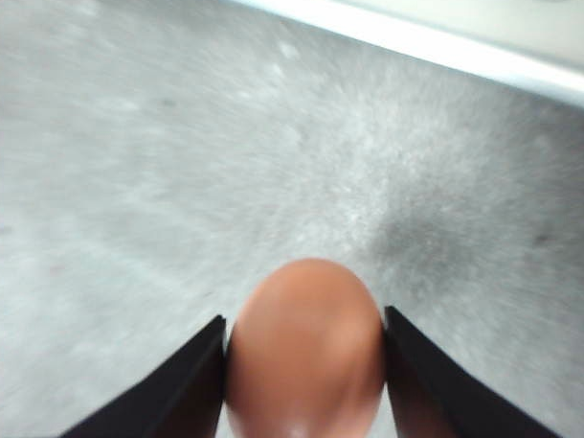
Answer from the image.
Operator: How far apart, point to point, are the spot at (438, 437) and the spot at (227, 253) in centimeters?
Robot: About 15.6 cm
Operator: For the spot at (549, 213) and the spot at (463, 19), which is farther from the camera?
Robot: The spot at (549, 213)
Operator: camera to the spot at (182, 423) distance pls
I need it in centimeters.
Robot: About 8.4 cm
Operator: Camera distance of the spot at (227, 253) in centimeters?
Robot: About 22.0 cm
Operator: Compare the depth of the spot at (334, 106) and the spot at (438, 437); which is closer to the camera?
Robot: The spot at (438, 437)
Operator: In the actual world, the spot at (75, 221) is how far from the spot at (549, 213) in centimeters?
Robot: About 23.9 cm
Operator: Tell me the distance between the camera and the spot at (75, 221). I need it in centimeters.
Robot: About 24.4 cm
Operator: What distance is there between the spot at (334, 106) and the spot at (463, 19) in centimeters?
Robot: About 7.3 cm
